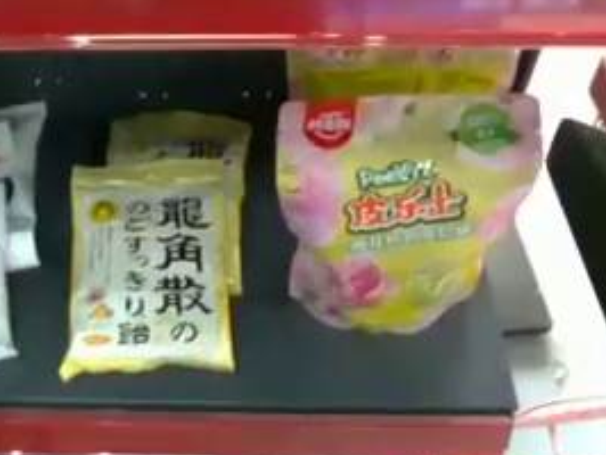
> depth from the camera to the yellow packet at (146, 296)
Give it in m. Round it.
The camera is 0.59 m from the yellow packet at (146, 296).
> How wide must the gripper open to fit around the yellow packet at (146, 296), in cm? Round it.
Roughly 12 cm.
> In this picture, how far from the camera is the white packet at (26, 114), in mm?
It's 704 mm away.
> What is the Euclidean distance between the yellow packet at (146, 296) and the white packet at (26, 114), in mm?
I get 228 mm.
